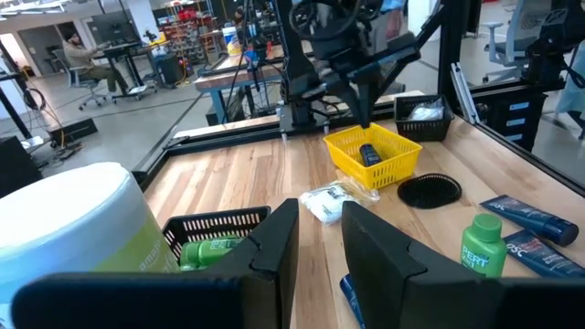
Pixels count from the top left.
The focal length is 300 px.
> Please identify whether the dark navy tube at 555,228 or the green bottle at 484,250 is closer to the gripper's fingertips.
green bottle
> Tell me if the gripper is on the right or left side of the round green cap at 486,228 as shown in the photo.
left
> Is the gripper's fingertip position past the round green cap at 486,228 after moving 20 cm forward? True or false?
True
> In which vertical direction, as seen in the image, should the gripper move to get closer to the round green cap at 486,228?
down
